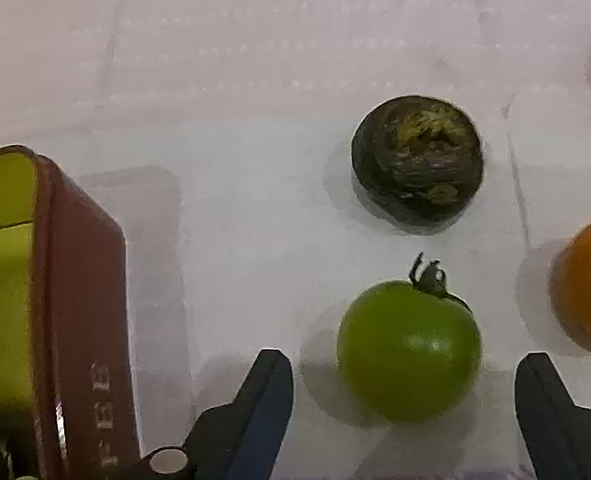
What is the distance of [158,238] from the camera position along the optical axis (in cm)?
16.4

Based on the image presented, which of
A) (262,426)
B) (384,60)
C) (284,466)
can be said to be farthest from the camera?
(384,60)

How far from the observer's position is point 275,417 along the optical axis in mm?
105

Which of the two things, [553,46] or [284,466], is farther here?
[553,46]

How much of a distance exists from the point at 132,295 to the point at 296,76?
0.094 m

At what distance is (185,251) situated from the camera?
6.35 inches

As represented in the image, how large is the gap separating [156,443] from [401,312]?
8.5 cm

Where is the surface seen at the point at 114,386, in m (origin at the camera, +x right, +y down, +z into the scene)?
(-0.053, 0.042, 0.138)

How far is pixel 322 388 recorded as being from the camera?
14.2 cm

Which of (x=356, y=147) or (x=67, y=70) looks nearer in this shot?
(x=356, y=147)

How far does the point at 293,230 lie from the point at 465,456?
0.277 feet

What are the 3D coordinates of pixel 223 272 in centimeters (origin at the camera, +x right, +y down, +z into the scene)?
(-2.2, 1.0, 15.7)

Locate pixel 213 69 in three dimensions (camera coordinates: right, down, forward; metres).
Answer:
(-0.033, -0.063, 0.185)

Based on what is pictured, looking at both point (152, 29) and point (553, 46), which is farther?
point (152, 29)

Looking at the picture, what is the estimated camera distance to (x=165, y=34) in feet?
0.639

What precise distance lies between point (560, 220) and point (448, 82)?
0.208ft

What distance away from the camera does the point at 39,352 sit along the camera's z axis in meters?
0.105

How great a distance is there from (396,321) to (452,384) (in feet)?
0.068

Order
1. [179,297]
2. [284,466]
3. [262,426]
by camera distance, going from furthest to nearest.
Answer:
[179,297] → [284,466] → [262,426]

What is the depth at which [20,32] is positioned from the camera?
21.1 cm

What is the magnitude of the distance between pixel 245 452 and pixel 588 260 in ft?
0.322

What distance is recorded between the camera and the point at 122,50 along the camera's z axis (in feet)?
0.640

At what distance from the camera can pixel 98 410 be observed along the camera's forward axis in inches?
4.91
